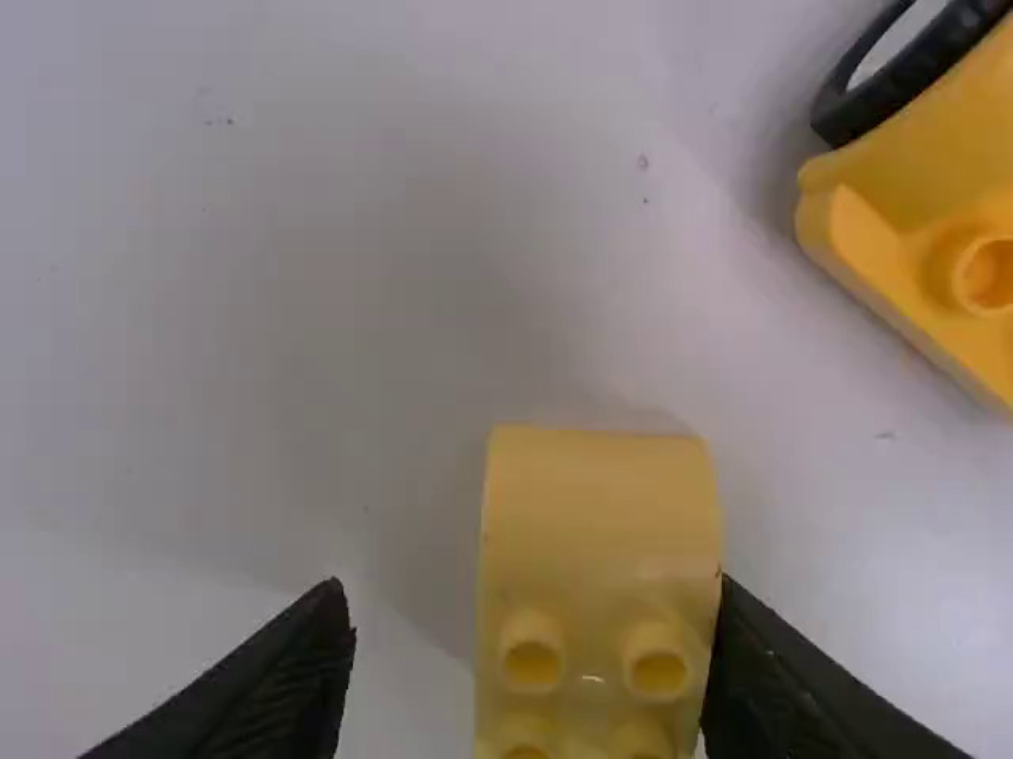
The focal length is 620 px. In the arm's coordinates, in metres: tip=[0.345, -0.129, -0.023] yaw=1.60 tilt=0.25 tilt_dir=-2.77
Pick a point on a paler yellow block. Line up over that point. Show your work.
Paler yellow block: at (599, 568)
Spot straight below the gripper: (523, 609)
Gap right in the picture ~ 0.010 m
Gap up in the picture ~ 0.017 m
Picture right, in the arm's axes = (cos(yaw), sin(yaw)) = (cos(1.60), sin(1.60)) = (-0.029, 1.000)
Picture up, in the arm's axes = (-sin(yaw), cos(yaw)) = (-1.000, -0.029)
Move = gap right * picture right + gap up * picture up = 0.010 * (-0.029, 1.000) + 0.017 * (-1.000, -0.029) = (-0.017, 0.010) m
Goal = tip + move = (0.345, -0.129) + (-0.017, 0.010) = (0.328, -0.119) m
Distance to move = sqrt((-0.017)**2 + 0.010**2) = 0.01972 m
Already lined up (within 0.02 m)? 0.01972 < 0.02, so yes
